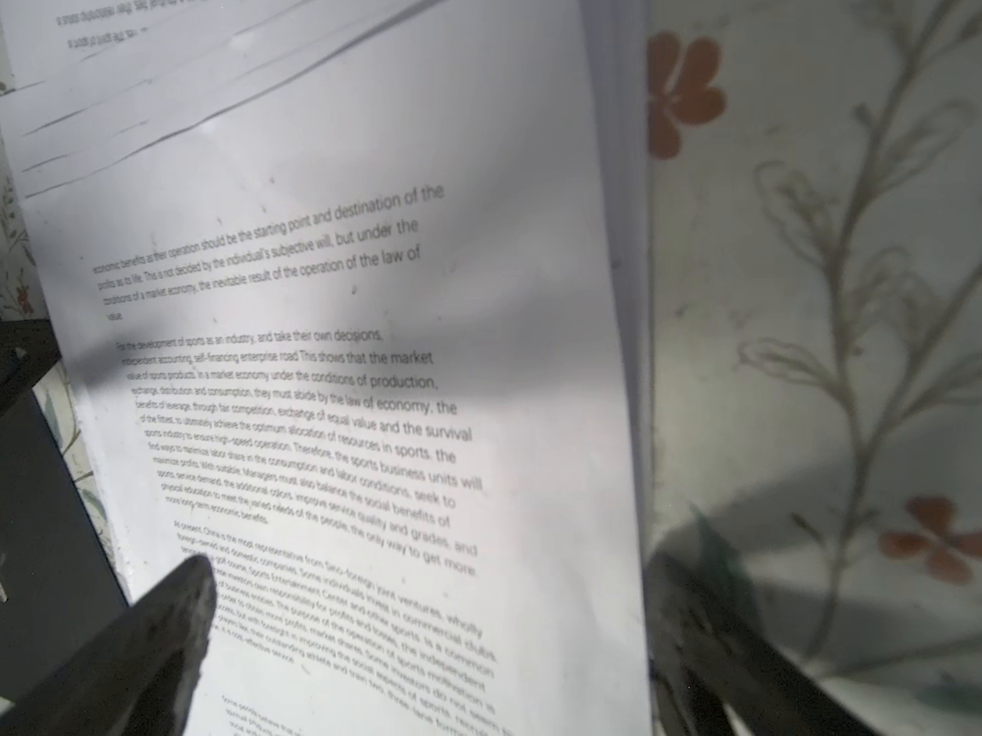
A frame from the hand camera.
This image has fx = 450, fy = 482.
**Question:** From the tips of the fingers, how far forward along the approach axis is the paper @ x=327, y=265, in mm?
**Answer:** Roughly 48 mm.

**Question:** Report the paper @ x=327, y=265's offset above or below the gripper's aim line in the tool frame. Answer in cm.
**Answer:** 4.9 cm up.

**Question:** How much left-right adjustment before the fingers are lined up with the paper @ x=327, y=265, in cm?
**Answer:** 2.5 cm left.

